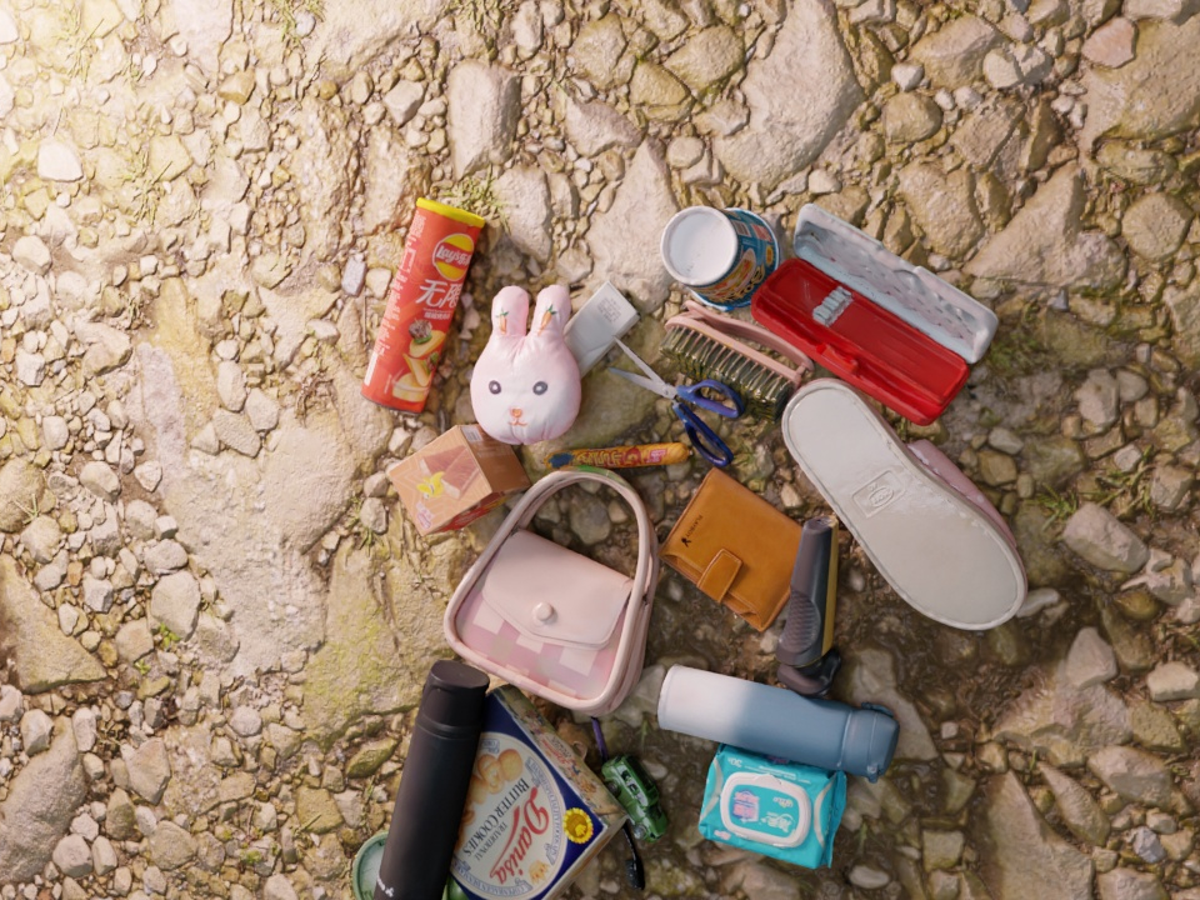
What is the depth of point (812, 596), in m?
1.022
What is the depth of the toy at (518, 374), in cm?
113.2
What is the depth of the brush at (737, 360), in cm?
107.9
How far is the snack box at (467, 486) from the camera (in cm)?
116.6
